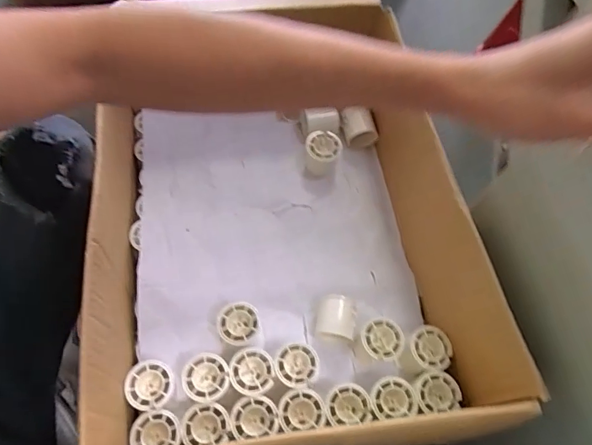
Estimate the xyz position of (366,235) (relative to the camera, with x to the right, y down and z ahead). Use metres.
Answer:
(0.109, 0.020, 0.688)

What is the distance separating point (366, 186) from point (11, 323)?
524 mm

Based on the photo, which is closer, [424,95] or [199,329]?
[424,95]

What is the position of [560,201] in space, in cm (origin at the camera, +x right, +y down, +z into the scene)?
(30.5, -2.4, 51.4)

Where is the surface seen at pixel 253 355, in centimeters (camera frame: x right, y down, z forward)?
(-5.3, 16.5, 54.0)

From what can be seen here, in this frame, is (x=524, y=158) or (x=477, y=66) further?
(x=524, y=158)

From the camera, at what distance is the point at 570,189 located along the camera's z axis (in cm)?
50.3

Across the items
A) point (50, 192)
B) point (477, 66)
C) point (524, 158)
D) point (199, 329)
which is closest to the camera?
point (477, 66)

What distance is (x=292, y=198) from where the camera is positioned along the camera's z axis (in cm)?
69.2

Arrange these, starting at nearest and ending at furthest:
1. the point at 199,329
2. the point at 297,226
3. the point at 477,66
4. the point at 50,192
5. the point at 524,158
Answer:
1. the point at 477,66
2. the point at 50,192
3. the point at 524,158
4. the point at 199,329
5. the point at 297,226

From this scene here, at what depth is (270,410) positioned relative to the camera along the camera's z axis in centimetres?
51.4

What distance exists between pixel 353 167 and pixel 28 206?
0.47m

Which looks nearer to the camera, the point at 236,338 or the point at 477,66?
the point at 477,66

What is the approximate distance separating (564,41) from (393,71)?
0.09 m

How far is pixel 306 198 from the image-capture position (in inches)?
27.59

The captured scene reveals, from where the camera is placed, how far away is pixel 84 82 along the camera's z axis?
0.28 meters

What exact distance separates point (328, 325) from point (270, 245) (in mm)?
157

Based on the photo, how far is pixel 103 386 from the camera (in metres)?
0.44

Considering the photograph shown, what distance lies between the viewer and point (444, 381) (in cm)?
54.3

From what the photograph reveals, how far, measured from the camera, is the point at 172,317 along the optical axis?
590 millimetres

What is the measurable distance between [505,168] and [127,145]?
0.56 m

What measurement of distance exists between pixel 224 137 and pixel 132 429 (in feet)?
1.53

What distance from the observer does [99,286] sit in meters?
0.46
